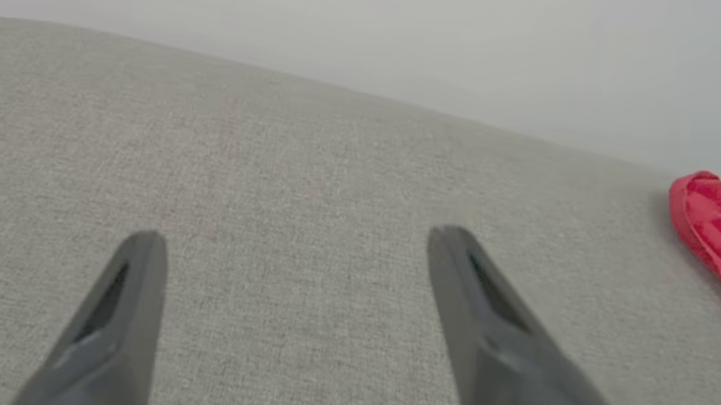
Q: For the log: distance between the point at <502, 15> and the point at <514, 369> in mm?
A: 615 mm
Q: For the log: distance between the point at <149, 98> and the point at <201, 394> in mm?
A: 228 mm
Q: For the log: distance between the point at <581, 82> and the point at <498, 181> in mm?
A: 334 mm
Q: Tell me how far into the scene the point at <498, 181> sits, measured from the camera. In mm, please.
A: 411 mm, roughly.
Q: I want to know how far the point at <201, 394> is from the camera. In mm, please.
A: Around 247 mm.
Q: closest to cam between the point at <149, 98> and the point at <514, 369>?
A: The point at <514, 369> is nearer.
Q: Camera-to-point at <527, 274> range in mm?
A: The depth is 344 mm.
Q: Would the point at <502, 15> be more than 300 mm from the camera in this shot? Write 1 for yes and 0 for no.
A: 1
